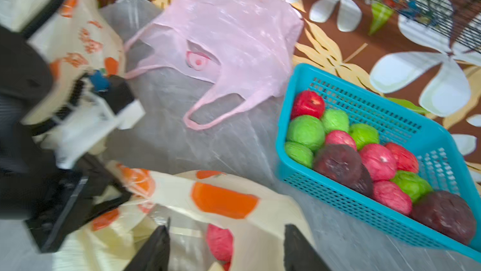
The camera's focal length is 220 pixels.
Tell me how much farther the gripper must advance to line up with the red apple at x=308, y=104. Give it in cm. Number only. 35.8
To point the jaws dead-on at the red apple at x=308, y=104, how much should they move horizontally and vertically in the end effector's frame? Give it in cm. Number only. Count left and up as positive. (-17.5, -10.3)
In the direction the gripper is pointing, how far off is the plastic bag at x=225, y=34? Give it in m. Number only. 0.441
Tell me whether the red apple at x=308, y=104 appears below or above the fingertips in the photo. above
